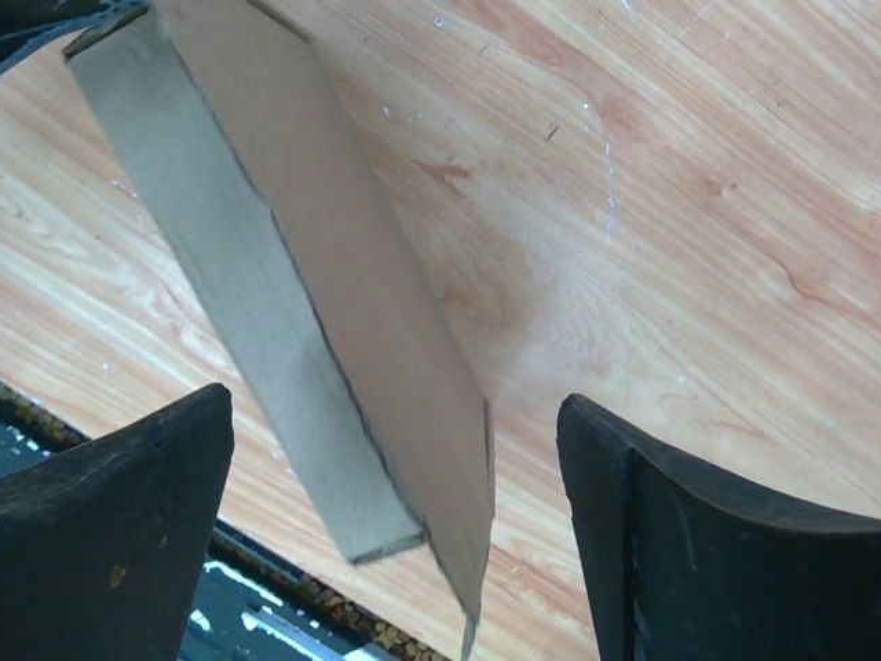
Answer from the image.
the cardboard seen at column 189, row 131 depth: 0.16 m
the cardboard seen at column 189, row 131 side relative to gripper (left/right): left
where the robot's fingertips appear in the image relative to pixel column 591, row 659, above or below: above
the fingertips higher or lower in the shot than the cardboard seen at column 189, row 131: lower
